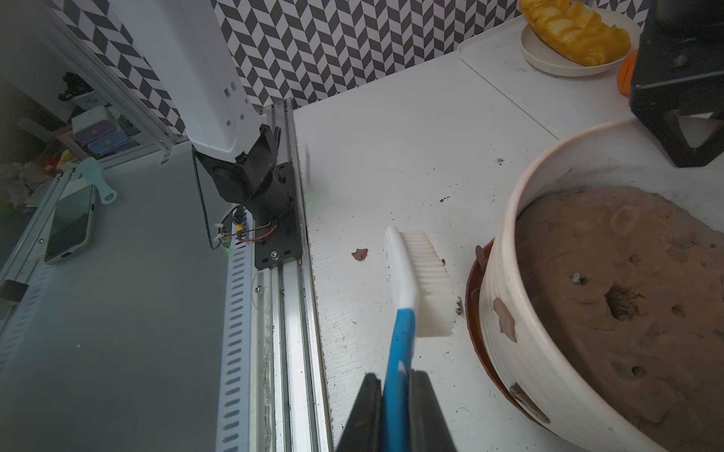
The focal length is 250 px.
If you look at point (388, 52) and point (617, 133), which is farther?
point (388, 52)

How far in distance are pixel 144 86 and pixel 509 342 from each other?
68.7 centimetres

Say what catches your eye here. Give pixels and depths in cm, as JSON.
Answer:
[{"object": "white brush", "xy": [408, 274], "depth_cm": 11.9}]

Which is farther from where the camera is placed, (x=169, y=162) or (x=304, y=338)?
(x=169, y=162)

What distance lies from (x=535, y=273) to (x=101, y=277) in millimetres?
607

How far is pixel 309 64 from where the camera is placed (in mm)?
528

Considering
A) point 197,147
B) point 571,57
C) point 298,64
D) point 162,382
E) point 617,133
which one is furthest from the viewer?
point 298,64

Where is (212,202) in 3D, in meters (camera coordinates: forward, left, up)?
(0.448, 0.296, 0.054)

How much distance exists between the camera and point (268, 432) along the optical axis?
0.883 ft

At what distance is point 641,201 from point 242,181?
0.39 meters

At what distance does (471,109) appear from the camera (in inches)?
17.87

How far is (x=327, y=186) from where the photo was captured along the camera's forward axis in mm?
423

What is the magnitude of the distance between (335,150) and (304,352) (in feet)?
1.05

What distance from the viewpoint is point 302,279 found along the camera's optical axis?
35.6 centimetres

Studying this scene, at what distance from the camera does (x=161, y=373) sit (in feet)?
1.05

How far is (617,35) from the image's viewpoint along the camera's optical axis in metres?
0.41

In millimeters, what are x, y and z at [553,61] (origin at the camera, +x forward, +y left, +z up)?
(453, -313, 291)

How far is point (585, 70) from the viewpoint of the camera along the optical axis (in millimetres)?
420
